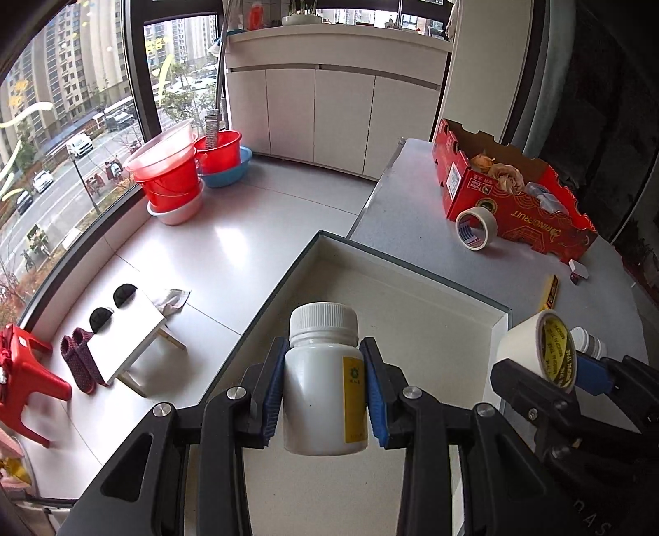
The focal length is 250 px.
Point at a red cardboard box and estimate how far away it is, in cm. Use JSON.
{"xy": [522, 222], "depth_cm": 27.7}
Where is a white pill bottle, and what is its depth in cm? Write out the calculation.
Location: (323, 367)
Endpoints: (283, 380), (365, 377)
Apparent size = √((365 - 283)² + (380 - 377)²) = 82 px
Physical size ≈ 3.2 cm
Depth = focal length · physical size / apparent size = 250 · 3.2 / 82 = 9.8 cm
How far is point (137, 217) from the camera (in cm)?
104.8
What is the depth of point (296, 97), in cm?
101.5
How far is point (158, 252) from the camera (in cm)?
98.5
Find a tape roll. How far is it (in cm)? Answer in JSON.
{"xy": [472, 243], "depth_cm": 29.1}
